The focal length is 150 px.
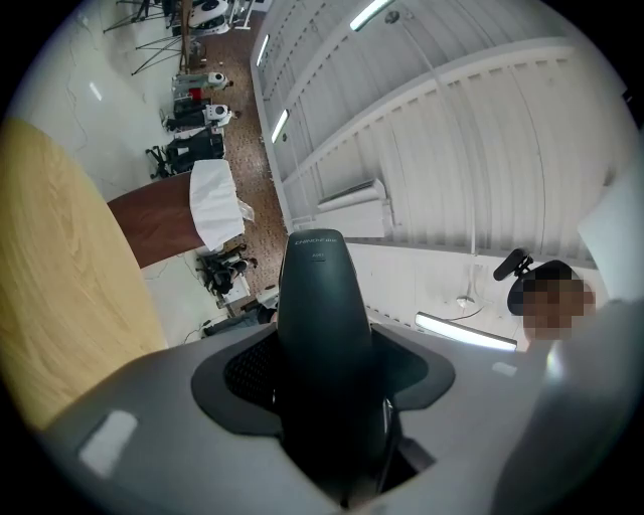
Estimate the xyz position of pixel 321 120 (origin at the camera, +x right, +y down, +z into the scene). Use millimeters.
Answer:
(-55, -2364, 2216)

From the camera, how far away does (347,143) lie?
2053mm

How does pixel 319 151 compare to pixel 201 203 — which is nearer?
pixel 201 203

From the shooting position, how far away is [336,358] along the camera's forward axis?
80mm

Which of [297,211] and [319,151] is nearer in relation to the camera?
[319,151]

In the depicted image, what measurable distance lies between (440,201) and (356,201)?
1.04 metres

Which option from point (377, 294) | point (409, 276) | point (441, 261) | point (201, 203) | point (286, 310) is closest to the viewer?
point (286, 310)

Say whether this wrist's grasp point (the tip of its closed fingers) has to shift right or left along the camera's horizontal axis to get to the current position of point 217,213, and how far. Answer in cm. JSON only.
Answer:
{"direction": "left", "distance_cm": 52.6}

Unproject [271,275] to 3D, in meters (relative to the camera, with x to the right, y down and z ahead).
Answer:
(-1.507, 0.657, 4.128)

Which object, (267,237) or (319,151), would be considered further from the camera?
(267,237)

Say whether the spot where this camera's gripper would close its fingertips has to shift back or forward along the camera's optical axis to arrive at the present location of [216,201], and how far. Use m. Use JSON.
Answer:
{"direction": "forward", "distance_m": 0.499}

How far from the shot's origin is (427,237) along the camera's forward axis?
1630 mm

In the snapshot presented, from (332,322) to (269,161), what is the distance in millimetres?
4726

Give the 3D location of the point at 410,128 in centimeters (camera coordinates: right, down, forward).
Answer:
(95.4, -138.4, 128.0)

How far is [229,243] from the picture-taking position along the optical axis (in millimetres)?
3406

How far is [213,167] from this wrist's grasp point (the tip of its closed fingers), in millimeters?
833

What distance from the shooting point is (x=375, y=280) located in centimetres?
260.9

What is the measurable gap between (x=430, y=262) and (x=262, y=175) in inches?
167.51

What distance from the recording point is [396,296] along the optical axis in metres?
2.30

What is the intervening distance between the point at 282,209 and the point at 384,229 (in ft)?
10.38

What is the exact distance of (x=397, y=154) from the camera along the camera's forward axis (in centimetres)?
153.9

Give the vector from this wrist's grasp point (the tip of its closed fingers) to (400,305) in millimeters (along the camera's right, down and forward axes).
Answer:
(1257, 833, 2174)

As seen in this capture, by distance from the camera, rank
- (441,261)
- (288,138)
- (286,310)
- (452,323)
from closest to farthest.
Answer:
(286,310) < (452,323) < (441,261) < (288,138)

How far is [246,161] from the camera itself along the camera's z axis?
3.40m

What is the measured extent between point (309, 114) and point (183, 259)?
11.452 feet

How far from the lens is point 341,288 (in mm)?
102

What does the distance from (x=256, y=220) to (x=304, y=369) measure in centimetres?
416.7
